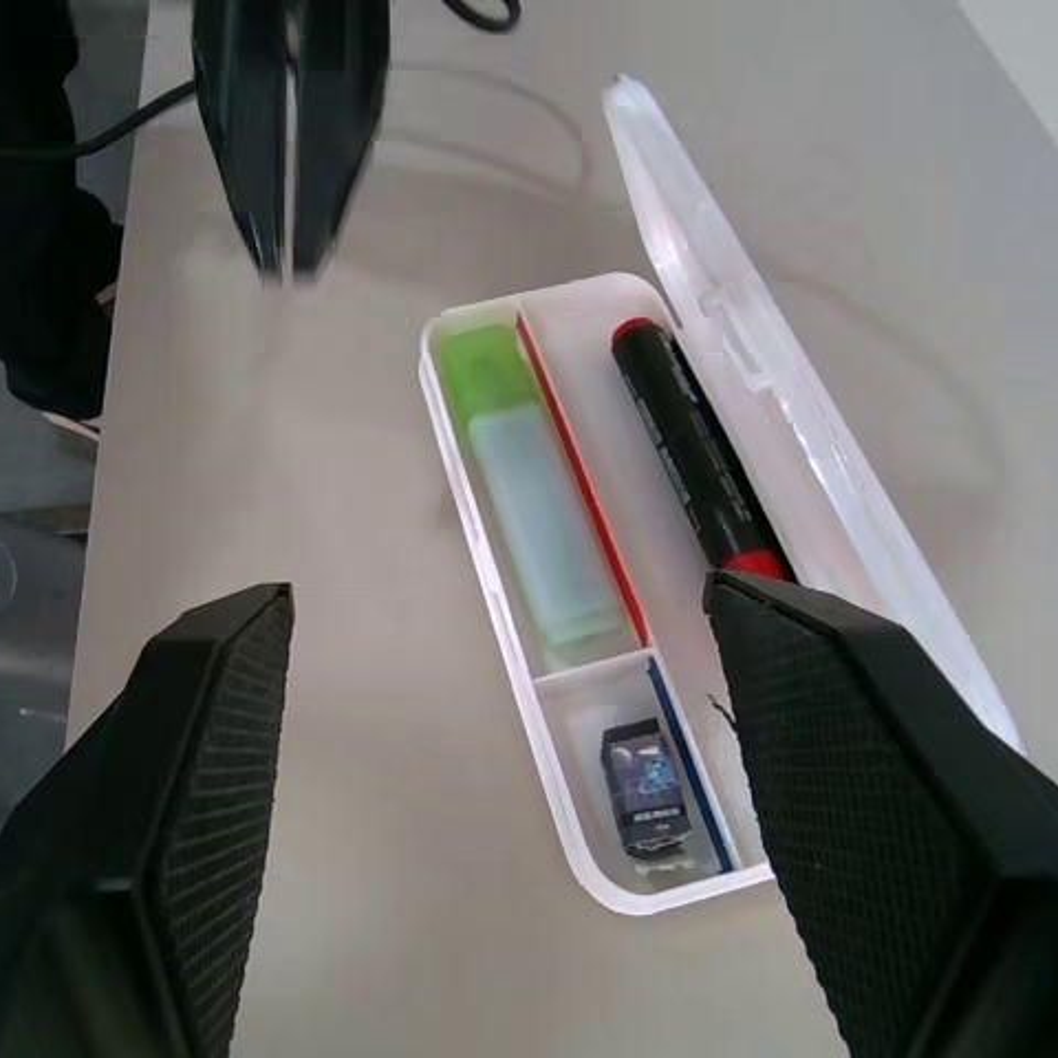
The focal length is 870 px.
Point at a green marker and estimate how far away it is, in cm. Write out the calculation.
Position in the image: (488, 375)
Endpoints: (494, 502), (572, 471)
Apparent size = sqrt((572 - 494)^2 + (502 - 471)^2) = 84 px
Real size: about 2.9 cm
Distance from the camera = focal length * real size / apparent size = 870 * 2.9 / 84 = 30.0 cm
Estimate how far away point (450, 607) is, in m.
0.284
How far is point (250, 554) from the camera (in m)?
0.299
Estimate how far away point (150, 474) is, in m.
0.319
